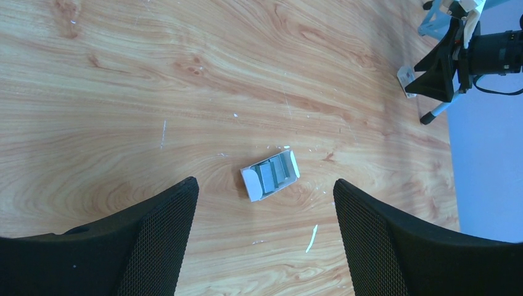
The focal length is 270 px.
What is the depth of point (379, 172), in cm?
41.5
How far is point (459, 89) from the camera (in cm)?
42.1
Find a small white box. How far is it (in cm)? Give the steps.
Pixel: (267, 176)
Edges: (265, 159), (278, 191)
Size in pixels = sqrt((278 - 265)^2 + (191 - 159)^2) = 35 px
Physical size: about 3.2 cm
Distance from the camera = focal length * physical size / size in pixels = 270 * 3.2 / 35 = 24.7 cm
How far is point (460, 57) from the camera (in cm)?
38.3
